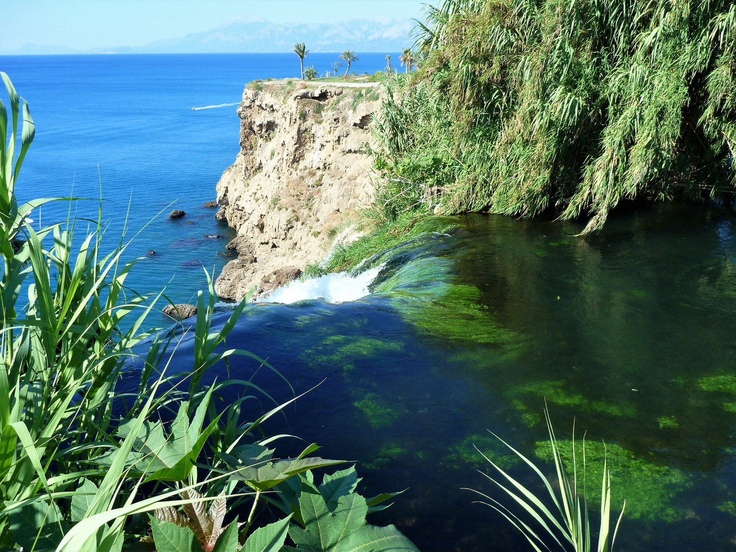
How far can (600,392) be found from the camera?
17.4ft

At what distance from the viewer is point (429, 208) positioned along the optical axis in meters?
13.5

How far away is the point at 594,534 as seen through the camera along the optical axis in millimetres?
3430

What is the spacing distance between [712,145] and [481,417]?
802 centimetres

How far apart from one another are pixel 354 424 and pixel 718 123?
8735 millimetres

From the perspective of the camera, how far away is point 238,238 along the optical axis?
37104 mm

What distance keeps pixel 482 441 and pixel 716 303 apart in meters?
4.80

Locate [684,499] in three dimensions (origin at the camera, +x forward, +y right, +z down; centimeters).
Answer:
(391, 229, 162)

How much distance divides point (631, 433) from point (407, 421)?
1964 millimetres

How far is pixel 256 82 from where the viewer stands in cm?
3613

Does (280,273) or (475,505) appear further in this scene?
(280,273)

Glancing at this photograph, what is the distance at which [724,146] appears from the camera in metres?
10.00

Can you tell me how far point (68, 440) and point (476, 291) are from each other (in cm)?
607

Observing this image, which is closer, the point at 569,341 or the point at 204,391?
the point at 204,391

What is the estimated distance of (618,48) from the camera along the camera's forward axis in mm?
9743

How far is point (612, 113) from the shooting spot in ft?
32.2

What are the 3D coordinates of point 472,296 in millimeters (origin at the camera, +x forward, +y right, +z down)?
(7837, 1531, 304)

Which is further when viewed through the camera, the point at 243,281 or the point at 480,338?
the point at 243,281

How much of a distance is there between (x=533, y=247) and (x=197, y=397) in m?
8.39

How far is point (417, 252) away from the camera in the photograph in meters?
10.6

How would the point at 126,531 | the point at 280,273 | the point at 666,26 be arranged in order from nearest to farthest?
1. the point at 126,531
2. the point at 666,26
3. the point at 280,273

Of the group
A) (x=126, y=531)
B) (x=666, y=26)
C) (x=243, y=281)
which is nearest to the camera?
(x=126, y=531)

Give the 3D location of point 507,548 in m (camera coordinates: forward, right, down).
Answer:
(3.30, 0.86, 1.68)
